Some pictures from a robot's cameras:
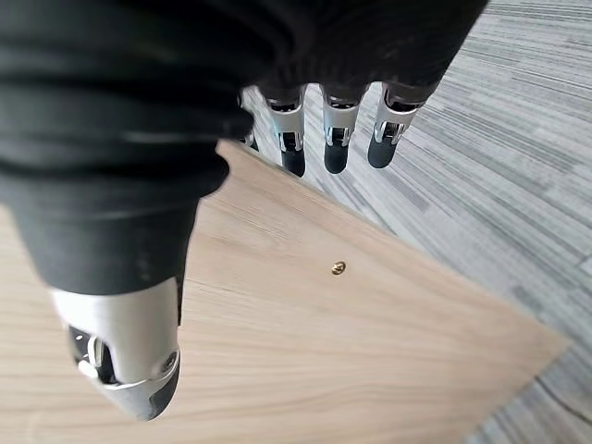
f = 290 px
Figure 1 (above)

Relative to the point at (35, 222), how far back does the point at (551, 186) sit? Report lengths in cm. 59.5
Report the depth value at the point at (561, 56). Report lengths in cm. 67.1
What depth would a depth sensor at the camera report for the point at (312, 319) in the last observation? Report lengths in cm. 21.3
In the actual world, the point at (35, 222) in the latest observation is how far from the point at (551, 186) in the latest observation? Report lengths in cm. 88.4
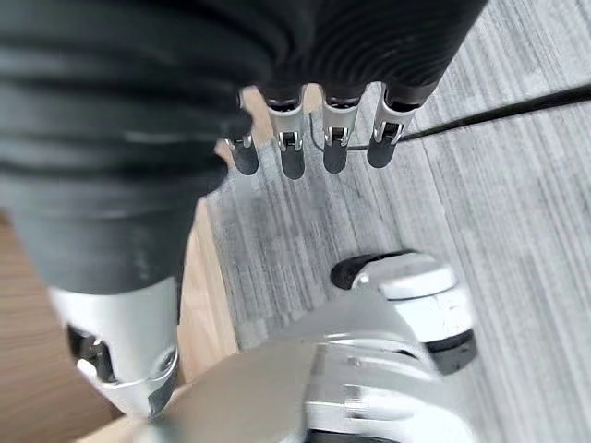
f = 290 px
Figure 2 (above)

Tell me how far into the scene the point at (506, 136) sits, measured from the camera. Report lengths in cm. 55.2
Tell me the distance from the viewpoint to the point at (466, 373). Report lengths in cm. 54.0
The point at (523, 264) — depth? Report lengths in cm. 52.5
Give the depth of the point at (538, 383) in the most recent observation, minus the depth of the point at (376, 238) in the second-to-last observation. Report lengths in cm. 30.6
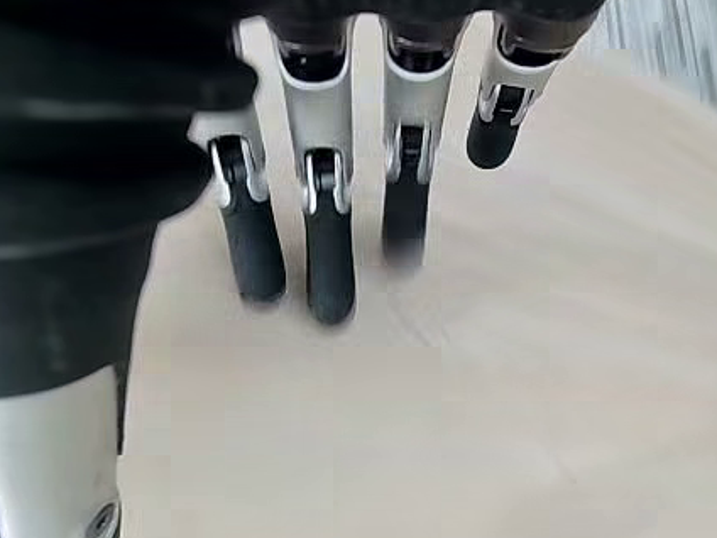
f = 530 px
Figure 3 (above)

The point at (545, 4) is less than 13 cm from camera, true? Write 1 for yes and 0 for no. 1
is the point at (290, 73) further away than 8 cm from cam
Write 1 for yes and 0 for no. 1
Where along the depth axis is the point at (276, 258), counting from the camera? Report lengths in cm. 18.1
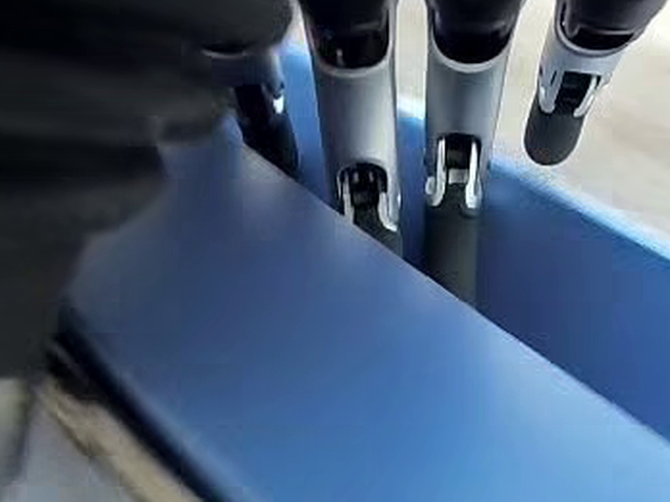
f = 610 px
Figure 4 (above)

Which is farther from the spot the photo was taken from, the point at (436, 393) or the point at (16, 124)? point at (436, 393)
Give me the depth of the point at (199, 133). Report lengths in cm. 6.6
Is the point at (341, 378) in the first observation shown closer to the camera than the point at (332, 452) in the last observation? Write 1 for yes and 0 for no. 0
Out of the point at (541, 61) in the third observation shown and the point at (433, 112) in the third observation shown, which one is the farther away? point at (433, 112) in the third observation shown
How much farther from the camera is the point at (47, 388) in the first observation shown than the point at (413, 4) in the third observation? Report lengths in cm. 9.4
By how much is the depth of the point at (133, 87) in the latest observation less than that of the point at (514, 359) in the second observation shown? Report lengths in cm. 46.5
